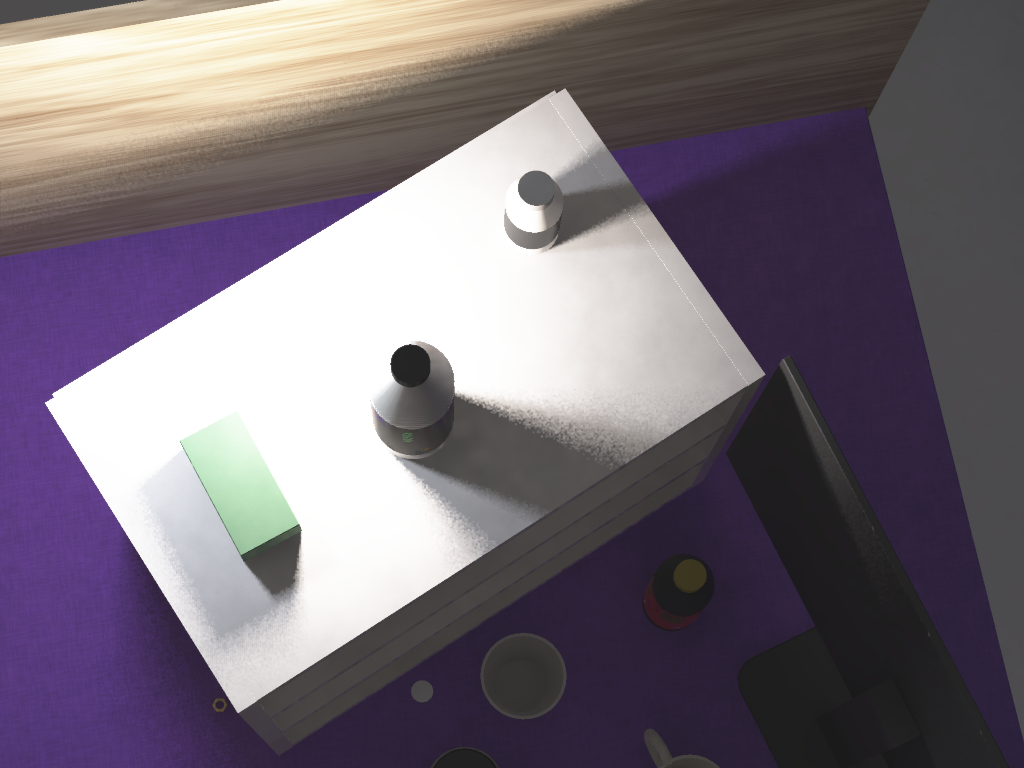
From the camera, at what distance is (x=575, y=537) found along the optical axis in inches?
80.58

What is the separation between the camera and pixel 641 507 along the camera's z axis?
2201 millimetres

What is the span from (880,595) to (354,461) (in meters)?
0.459

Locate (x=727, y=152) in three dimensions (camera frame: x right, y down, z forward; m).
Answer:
(0.232, -0.249, 2.316)

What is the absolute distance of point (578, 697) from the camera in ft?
7.116

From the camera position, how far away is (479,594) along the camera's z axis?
203.1 centimetres

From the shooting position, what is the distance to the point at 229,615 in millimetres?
1734

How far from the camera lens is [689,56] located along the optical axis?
2090mm

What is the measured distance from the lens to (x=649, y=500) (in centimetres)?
220.3

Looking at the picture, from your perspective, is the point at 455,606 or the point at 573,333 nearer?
the point at 573,333

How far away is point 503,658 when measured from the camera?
2.143m

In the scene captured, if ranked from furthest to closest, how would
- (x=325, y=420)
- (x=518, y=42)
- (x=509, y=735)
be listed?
(x=509, y=735) > (x=518, y=42) > (x=325, y=420)

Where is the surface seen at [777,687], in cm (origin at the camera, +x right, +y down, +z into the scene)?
(26.7, 30.5, 216.8)

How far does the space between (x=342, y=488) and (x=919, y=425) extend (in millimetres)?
746

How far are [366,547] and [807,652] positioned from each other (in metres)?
0.612

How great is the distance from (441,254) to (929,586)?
70.2 cm

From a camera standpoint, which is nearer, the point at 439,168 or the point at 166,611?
the point at 439,168
